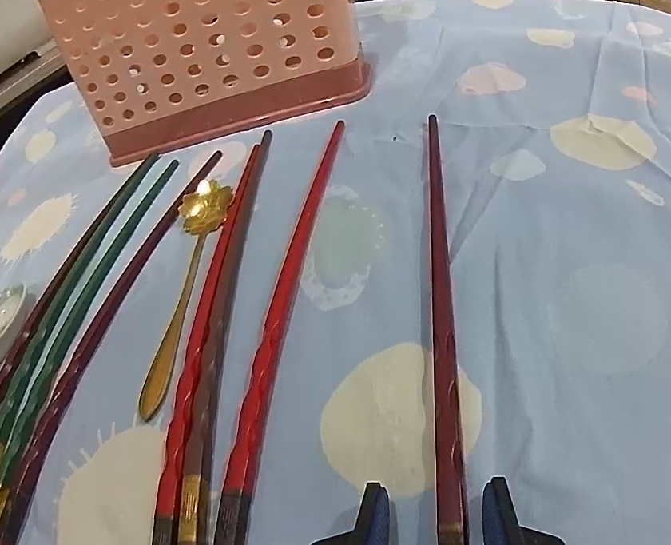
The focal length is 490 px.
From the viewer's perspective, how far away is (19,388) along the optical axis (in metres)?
0.190

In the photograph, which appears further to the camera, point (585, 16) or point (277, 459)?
point (585, 16)

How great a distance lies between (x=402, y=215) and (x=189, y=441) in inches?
4.63

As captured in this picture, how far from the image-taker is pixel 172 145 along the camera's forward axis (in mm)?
308

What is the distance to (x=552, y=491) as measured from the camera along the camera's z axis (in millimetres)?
109

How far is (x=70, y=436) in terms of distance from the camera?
0.534 ft

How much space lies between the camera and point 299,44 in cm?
26.9

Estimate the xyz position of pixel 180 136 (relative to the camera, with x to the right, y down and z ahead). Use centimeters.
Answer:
(-10.3, -9.1, 30.7)

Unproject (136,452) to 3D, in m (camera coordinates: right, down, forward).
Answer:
(-0.070, 0.056, 0.151)

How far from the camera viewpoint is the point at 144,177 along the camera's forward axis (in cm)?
29.4

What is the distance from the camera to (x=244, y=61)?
0.898 ft

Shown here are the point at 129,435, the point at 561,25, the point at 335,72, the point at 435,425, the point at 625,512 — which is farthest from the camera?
the point at 561,25

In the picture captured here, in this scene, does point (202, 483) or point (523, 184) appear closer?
point (202, 483)

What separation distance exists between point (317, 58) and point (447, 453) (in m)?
0.236

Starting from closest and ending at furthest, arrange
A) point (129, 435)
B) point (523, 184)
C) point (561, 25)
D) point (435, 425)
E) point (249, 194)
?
1. point (435, 425)
2. point (129, 435)
3. point (523, 184)
4. point (249, 194)
5. point (561, 25)

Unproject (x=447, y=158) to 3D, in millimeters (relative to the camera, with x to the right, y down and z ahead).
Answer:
(49, -53, 220)

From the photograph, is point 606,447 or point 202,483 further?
point 202,483

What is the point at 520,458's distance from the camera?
118 mm

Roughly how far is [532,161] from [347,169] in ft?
0.278

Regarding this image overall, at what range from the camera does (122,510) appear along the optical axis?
13.6 centimetres

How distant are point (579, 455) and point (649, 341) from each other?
47 mm

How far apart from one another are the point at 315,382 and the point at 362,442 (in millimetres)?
27

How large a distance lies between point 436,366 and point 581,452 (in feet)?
0.164
